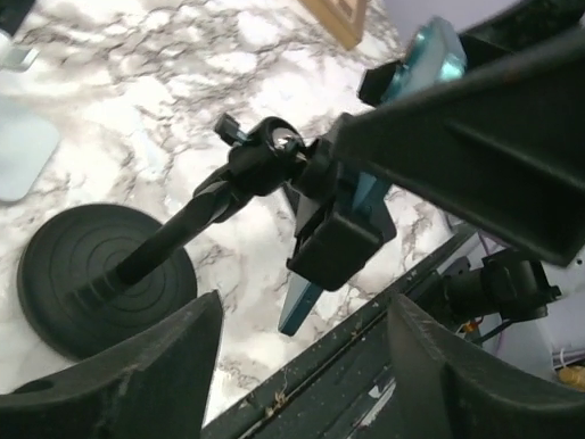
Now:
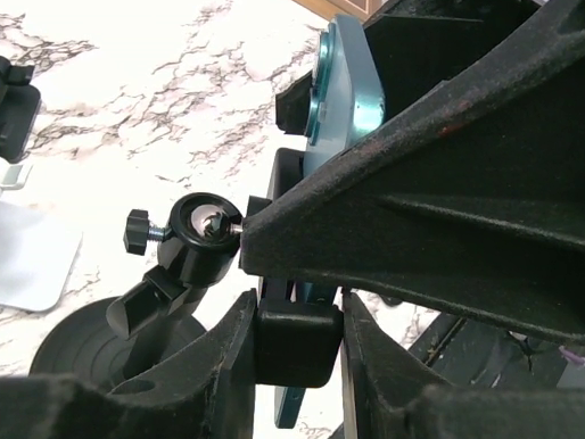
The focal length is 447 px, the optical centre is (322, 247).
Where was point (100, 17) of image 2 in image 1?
out of view
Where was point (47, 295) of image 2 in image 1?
[14, 188]
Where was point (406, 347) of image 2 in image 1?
[335, 323]
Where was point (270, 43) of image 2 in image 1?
[262, 21]
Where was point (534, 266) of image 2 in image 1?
[520, 188]
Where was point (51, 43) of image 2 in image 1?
out of view
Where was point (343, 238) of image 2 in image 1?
moved
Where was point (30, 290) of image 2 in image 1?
out of view
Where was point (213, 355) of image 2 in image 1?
on the gripper
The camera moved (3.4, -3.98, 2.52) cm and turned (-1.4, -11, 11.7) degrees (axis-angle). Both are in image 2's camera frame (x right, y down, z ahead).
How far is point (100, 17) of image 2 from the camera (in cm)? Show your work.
Same point in image 1: out of view, so can't triangulate
Estimated depth ≈ 39.5 cm
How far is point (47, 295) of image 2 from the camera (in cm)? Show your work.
Same point in image 1: (14, 188)
Lens distortion: small
Corrected for the turn = (14, 188) rotated by (1.4, 11, -11.7) degrees = (120, 233)
Shift in x = 120 - 47 = 73 px
Pixels from centre = 120 - 322 = -202 px
Depth = (focal length · move right - pixels from centre · move ahead) / shift = (447 · 3.4 - (-202) · 2.52) / 73 = (1519.8 - (-509.04)) / 73 = 2028.84 / 73 = 27.8 cm
